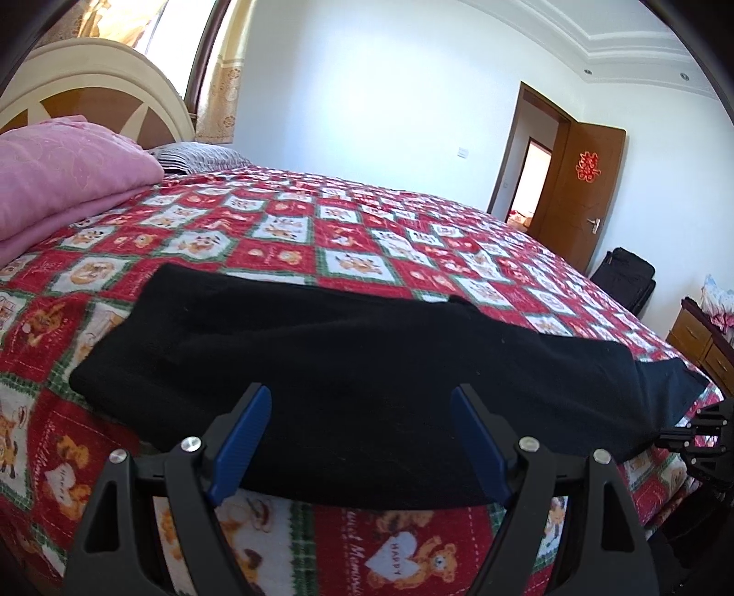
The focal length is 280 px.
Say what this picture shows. It shows a bedroom seen from behind a black and blue gripper, with a dark piece of fabric laid out on a colorful bed.
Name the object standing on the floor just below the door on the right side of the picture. It is a black bag that looks like a backpack or small suitcase.
Q: distance between the open wooden door near (582, 193) and the spot at pixel (454, 384), in centimeters? Format: JSON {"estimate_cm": 306.8}
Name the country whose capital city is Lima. Lima is the capital of Peru.
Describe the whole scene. A dark piece of fabric, possibly a garment, lies spread out on a bed covered with a red, white and green patchwork-style bedspread printed with teddy bears. Pink bedding and a striped pillow sit near the curved headboard at the left, while an open brown door with a red decoration stands at the back right of the white-walled room. Black gripper parts with blue pads reach in from the bottom, and another black device shows at the right edge.
